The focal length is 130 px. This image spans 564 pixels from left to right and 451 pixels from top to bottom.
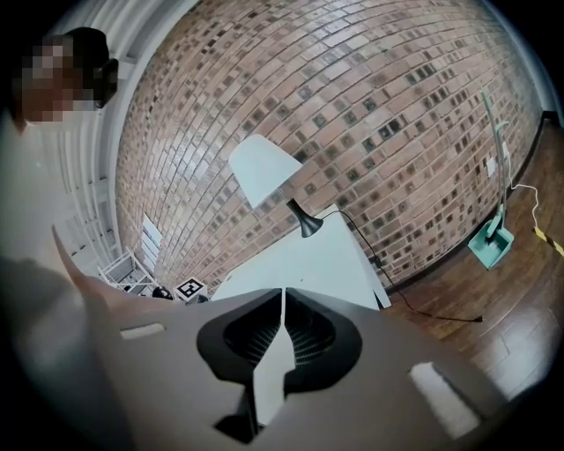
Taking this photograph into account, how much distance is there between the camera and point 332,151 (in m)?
0.449

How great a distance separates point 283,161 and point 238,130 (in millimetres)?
326

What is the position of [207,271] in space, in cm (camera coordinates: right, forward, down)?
(-61.9, 96.9, 39.3)

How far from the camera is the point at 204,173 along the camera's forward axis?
598 millimetres

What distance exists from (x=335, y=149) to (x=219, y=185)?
1.789 ft

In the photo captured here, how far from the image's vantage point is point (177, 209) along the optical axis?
75.2cm

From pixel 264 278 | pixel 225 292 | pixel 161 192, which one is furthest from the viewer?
pixel 161 192

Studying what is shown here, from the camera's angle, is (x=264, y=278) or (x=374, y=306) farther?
(x=264, y=278)

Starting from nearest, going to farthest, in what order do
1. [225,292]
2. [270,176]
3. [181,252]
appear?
[270,176], [225,292], [181,252]

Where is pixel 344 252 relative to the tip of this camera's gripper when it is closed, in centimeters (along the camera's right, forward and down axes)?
(13.7, 15.9, 0.8)

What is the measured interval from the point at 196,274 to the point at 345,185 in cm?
132.8

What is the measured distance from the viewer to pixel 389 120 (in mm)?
340

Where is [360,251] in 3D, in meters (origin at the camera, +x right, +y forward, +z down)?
(0.355, 0.551, 0.126)

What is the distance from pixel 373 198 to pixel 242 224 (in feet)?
2.053

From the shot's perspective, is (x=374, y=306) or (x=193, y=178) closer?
(x=374, y=306)

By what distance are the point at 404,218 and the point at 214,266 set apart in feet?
3.916

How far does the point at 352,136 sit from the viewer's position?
40.8 centimetres

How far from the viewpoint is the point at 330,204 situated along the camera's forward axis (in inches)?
21.21

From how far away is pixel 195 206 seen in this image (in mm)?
705

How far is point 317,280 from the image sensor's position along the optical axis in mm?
257

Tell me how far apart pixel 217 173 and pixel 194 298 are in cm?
55.0

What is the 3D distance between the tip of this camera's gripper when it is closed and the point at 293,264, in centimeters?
28.0

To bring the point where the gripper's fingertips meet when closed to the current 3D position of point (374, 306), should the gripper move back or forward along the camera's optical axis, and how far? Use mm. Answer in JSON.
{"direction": "forward", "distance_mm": 35}

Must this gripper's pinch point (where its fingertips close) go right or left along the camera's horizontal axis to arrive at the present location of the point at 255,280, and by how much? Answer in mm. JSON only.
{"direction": "left", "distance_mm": 99}

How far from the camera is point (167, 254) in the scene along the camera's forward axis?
1044 mm

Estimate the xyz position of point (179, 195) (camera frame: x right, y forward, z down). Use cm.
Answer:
(-64.9, 69.9, -18.0)
